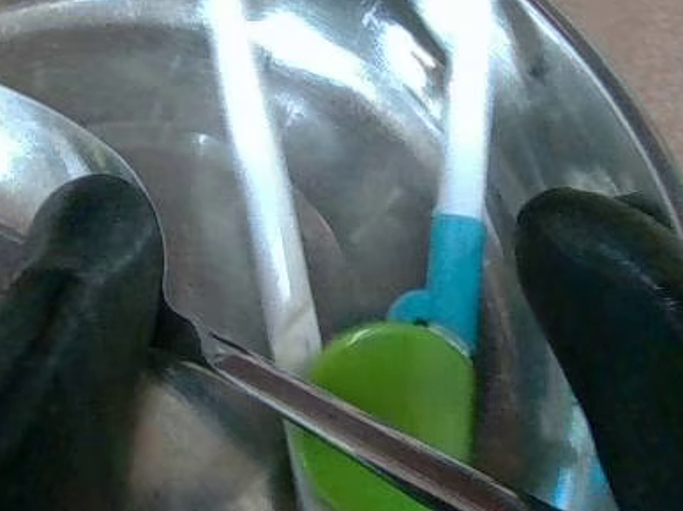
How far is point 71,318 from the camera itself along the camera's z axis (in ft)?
0.23

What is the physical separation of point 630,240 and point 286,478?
57 millimetres

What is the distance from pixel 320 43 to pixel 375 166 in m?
0.03

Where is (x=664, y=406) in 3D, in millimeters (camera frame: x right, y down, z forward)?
(31, 14, 70)

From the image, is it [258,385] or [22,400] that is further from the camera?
[258,385]

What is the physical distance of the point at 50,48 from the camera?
14.2cm

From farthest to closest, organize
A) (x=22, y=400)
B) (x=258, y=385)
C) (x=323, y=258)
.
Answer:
(x=323, y=258) → (x=258, y=385) → (x=22, y=400)

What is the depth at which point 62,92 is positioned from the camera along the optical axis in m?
0.14

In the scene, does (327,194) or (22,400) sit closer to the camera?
(22,400)

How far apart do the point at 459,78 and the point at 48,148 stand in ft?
0.24

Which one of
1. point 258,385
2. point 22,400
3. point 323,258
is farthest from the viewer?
point 323,258

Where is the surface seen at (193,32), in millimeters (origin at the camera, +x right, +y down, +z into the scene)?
(-32, -48, 146)

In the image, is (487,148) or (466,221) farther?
(487,148)

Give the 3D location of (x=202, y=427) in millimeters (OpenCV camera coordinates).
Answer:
(-20, 25, 104)

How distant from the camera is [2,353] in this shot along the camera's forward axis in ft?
0.21

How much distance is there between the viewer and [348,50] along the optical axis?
14.4cm

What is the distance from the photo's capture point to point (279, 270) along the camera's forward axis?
115 mm

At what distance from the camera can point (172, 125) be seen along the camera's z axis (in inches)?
5.56

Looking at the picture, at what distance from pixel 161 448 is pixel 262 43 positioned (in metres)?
0.08

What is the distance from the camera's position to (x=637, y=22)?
0.572 ft

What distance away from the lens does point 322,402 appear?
8.6cm

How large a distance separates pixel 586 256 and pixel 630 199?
0.103ft

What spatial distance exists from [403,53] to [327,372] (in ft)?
0.24
